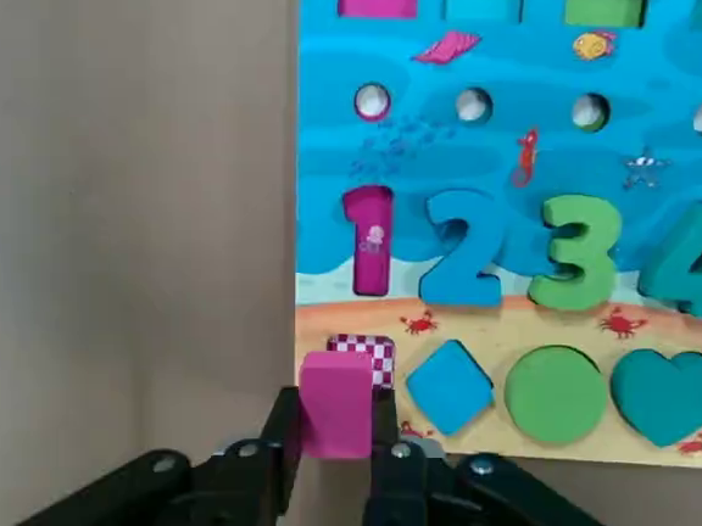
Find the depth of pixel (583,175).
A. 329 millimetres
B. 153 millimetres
B.
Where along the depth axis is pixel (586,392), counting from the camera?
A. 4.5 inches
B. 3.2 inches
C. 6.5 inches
C.
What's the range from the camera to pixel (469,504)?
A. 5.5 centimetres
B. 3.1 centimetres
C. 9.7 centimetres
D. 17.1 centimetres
C.
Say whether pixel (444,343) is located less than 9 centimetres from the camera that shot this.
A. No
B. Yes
A.
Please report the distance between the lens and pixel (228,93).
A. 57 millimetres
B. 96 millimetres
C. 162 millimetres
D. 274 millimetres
C.
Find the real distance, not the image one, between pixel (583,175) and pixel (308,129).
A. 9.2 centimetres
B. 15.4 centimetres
A.
